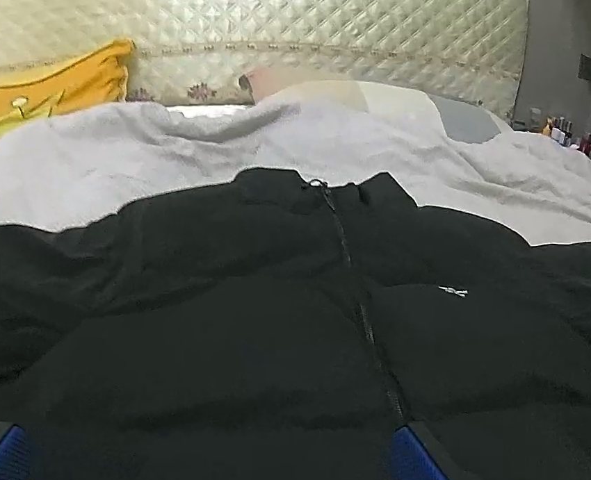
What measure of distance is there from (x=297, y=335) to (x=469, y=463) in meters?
0.151

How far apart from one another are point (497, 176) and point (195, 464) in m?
0.681

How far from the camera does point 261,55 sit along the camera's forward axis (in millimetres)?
1042

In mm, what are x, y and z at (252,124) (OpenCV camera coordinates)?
(-63, -187, 673)

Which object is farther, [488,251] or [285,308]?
[488,251]

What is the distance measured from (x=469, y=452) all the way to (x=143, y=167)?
1.691 feet

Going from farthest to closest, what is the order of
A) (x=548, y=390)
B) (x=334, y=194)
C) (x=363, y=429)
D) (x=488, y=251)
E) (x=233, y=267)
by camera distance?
(x=334, y=194) → (x=488, y=251) → (x=233, y=267) → (x=548, y=390) → (x=363, y=429)

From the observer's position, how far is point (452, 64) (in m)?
1.107

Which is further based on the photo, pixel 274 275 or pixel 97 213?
pixel 97 213

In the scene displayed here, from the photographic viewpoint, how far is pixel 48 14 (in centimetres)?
87.6

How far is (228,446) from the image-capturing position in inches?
8.60

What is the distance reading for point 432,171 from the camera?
67.0 cm

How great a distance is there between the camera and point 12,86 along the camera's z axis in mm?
844

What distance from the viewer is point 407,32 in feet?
3.447

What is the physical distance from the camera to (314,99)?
0.838 m

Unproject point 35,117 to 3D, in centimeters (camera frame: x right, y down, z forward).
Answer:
(-52.4, -27.9, 75.5)

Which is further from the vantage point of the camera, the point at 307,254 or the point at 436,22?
the point at 436,22

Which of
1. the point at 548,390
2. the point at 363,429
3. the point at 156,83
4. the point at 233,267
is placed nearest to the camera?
the point at 363,429

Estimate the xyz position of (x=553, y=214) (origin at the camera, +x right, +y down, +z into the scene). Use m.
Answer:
(0.460, -0.061, 0.658)

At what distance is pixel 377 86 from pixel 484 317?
69.5cm

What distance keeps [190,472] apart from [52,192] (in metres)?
0.434

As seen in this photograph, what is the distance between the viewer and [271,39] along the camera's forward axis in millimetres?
1026

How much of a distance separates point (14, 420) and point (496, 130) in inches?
39.33
